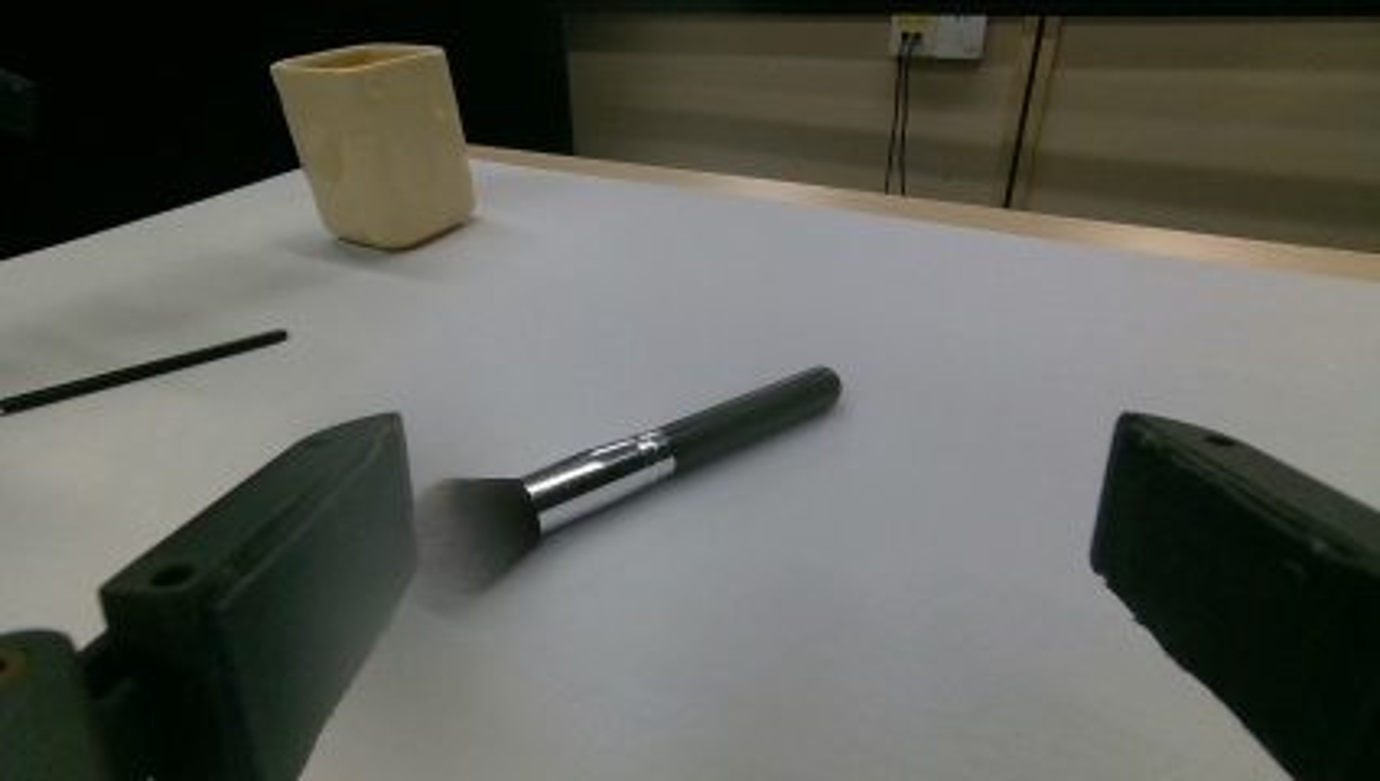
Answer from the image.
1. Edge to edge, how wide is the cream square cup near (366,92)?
9.8 cm
